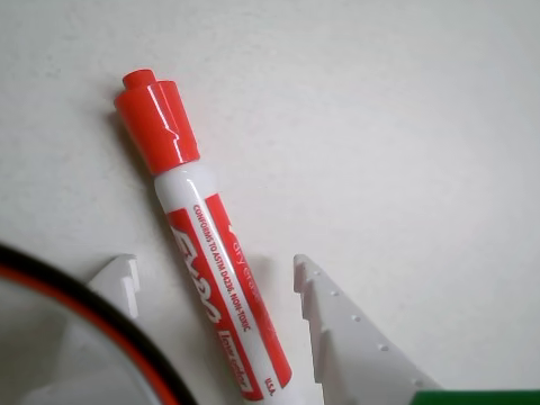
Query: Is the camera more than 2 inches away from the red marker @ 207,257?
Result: Yes.
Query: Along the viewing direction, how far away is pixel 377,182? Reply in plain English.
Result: The distance from the camera to pixel 377,182 is 6.4 inches.
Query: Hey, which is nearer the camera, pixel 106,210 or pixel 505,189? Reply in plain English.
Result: From the camera's viewpoint, the closer of pixel 106,210 and pixel 505,189 is pixel 106,210.
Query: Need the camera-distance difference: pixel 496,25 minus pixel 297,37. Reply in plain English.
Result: Along the optical axis, pixel 496,25 is offset behind pixel 297,37 by 1.0 inches.
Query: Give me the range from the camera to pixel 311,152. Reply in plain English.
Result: Pixel 311,152 appears at a camera distance of 6.0 inches.
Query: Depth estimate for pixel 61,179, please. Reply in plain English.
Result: The distance between the lens and pixel 61,179 is 5.1 inches.
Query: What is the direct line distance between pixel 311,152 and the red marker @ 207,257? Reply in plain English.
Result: The distance from pixel 311,152 to the red marker @ 207,257 is 2.3 inches.
